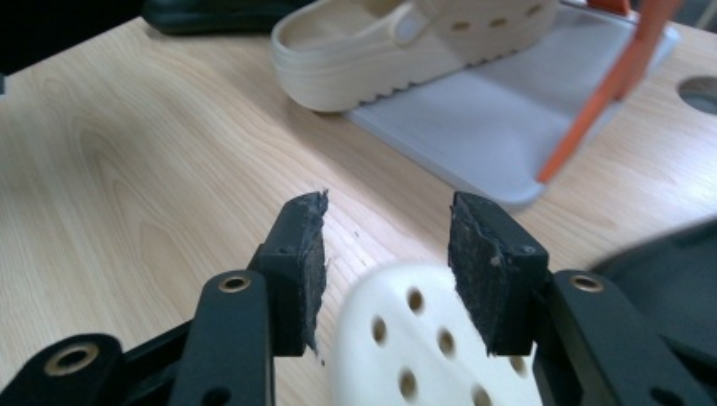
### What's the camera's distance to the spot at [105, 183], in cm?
30

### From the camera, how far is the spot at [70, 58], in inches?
17

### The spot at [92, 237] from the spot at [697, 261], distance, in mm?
376

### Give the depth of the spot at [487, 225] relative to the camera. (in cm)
8

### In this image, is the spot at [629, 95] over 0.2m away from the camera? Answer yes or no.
yes

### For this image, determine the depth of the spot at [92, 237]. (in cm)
27

